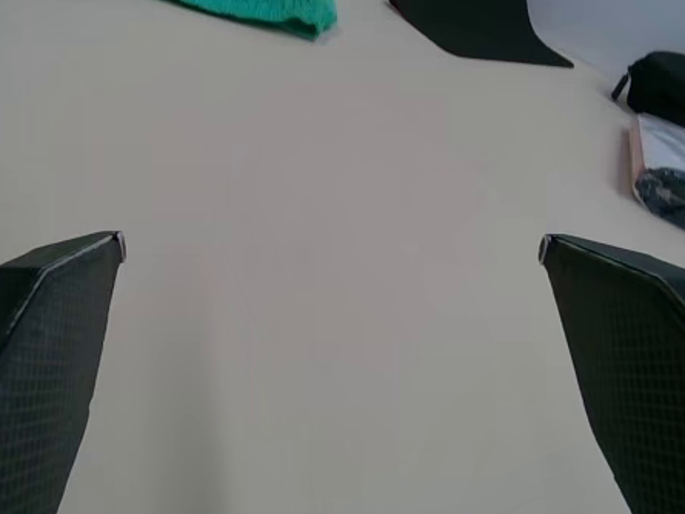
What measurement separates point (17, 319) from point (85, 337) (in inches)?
0.76

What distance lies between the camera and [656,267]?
78mm

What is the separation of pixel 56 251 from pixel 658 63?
2.264 feet

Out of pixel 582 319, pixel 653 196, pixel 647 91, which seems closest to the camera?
pixel 582 319

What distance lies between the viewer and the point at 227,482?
0.174 meters

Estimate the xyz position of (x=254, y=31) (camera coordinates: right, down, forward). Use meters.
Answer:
(-0.075, -0.193, 0.501)

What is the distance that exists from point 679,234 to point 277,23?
0.353 m

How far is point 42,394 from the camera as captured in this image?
6.8 cm

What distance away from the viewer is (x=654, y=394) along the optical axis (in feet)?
0.243

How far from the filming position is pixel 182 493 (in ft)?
0.544

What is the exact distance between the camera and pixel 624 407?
0.080 metres

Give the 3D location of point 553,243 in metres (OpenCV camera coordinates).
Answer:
(0.035, -0.002, 0.103)

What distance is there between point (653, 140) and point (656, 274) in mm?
501

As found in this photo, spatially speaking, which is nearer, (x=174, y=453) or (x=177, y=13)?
(x=174, y=453)

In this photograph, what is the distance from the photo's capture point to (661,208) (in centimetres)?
44.4

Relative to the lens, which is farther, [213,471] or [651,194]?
[651,194]

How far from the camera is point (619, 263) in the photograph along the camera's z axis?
3.22 inches

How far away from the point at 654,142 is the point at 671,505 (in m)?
0.507

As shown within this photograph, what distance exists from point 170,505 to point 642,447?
0.126 metres

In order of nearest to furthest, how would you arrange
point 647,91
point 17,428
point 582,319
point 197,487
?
point 17,428, point 582,319, point 197,487, point 647,91

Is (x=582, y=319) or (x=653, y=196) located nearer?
(x=582, y=319)

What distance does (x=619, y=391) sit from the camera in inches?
3.20

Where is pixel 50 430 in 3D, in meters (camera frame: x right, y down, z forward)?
(-0.034, 0.020, 0.070)
